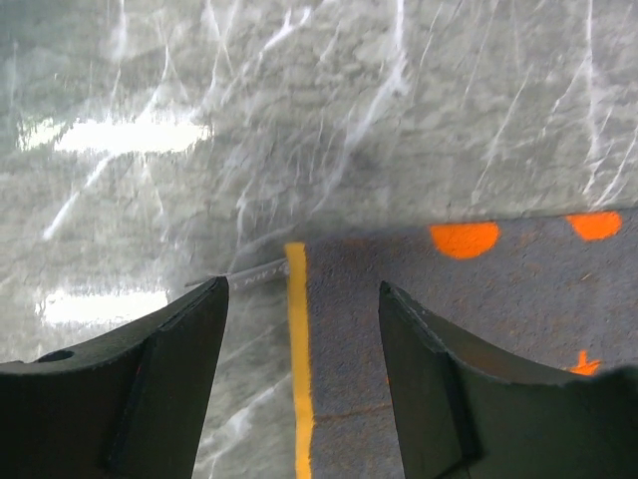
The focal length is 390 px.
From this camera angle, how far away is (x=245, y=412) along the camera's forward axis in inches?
8.14

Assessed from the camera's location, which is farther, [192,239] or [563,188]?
[563,188]

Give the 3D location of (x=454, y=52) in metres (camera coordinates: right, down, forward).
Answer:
(0.068, -0.094, 0.192)

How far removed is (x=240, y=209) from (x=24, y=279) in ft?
0.33

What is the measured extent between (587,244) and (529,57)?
0.12 meters

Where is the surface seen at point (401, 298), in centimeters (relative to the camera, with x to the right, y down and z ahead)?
(2.6, 1.8, 12.1)

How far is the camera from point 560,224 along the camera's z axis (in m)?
0.23

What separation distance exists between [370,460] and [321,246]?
0.13 m

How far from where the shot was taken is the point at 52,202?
0.17 meters

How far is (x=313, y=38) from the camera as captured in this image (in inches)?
6.94

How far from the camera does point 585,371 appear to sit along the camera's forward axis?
24.2cm

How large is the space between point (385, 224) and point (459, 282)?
57mm

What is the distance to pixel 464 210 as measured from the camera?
0.21 meters

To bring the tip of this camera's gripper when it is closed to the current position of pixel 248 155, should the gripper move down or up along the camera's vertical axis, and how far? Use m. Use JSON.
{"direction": "up", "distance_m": 0.058}

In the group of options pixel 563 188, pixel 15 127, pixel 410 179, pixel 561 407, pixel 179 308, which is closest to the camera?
pixel 561 407

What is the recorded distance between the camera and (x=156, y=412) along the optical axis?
87 millimetres

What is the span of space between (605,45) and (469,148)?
0.316 feet

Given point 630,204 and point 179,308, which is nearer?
point 179,308

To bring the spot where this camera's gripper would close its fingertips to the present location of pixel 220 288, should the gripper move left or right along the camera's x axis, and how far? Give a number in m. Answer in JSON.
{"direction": "left", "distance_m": 0.029}

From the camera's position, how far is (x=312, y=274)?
0.20 metres

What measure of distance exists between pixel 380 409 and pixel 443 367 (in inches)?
6.38

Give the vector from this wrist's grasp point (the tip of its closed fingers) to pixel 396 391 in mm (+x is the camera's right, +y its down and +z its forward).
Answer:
(30, 28, -31)

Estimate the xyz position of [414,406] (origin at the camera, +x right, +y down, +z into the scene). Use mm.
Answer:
(24, 41, 97)

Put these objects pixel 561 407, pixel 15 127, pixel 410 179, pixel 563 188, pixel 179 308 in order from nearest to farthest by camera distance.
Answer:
pixel 561 407
pixel 179 308
pixel 15 127
pixel 410 179
pixel 563 188

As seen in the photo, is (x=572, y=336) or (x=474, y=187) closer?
(x=474, y=187)

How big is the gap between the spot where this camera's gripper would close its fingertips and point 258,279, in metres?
0.05

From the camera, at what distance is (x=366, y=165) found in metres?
0.19
